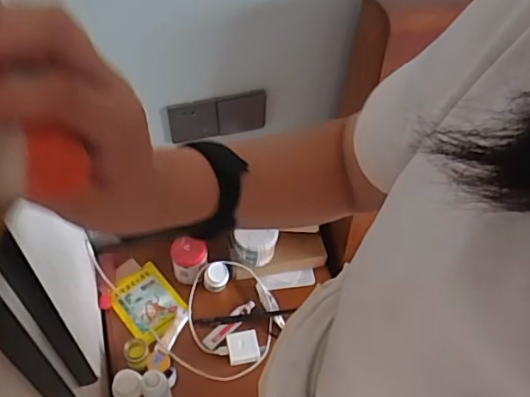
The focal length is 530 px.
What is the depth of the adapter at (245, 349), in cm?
98.4
